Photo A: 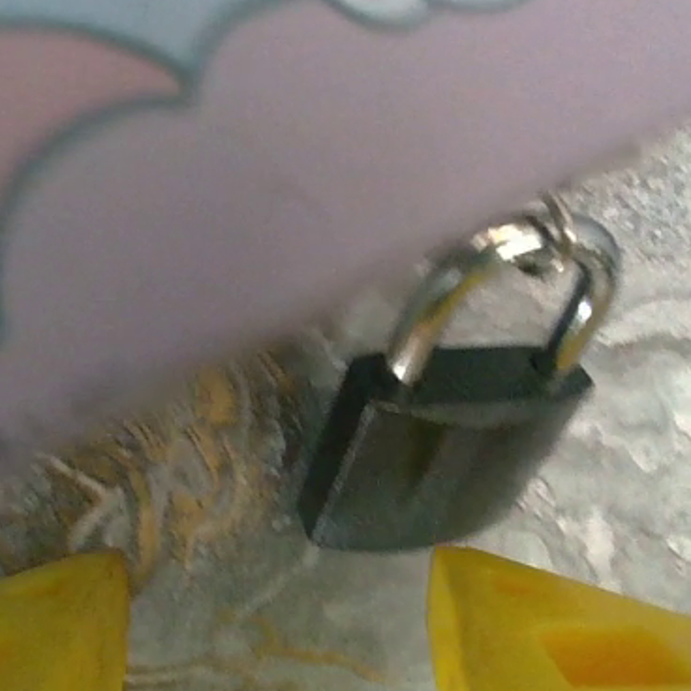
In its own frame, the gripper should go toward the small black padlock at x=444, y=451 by 0.020 m to the right and 0.019 m up.
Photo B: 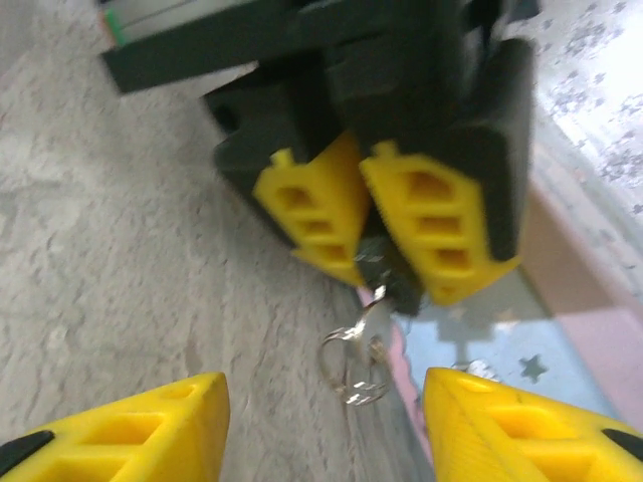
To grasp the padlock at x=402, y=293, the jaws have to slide right.
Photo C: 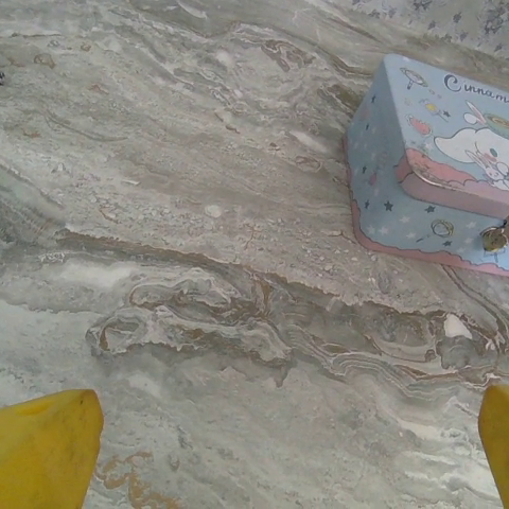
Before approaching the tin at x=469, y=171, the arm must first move 0.110 m to the right and 0.009 m up.
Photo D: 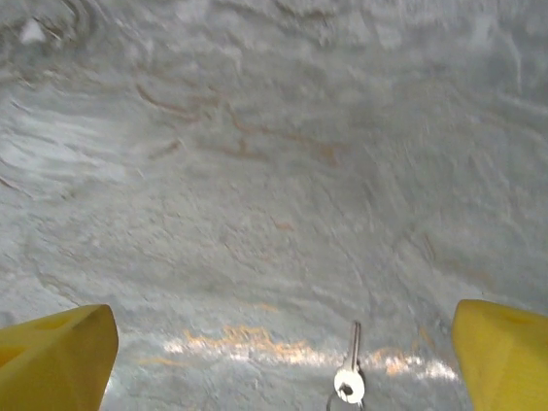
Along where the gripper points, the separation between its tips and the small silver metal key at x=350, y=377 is 0.066 m.
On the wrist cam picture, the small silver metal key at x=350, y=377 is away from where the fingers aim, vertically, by 0.108 m down.
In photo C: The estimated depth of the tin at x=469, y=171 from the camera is 0.253 m.
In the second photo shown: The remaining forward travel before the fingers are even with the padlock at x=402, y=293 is 0.017 m.
